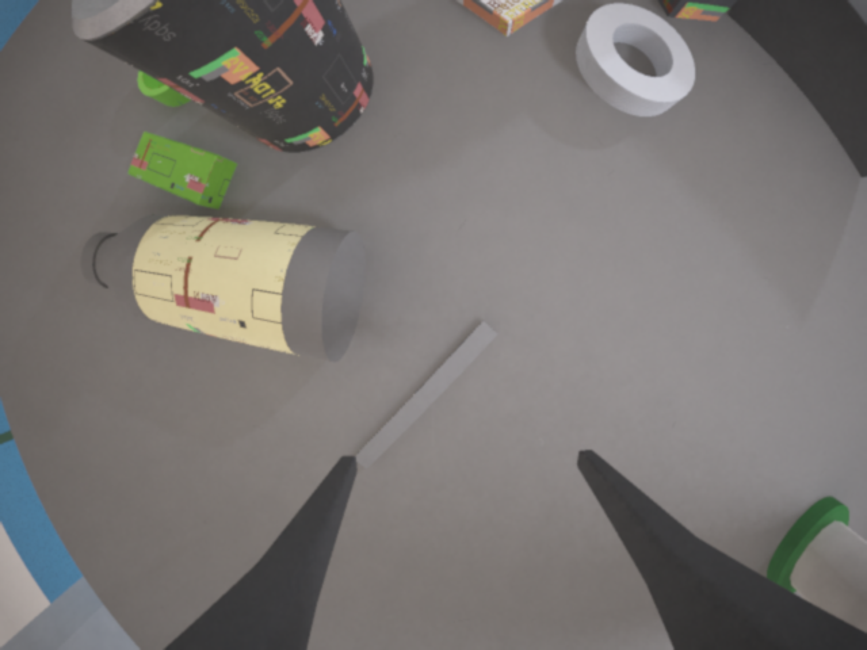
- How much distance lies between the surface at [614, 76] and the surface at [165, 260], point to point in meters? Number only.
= 0.200
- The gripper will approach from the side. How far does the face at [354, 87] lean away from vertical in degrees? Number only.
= 0
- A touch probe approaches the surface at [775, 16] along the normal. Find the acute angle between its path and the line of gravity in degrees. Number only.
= 90
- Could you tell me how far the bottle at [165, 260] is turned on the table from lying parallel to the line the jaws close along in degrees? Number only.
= 9
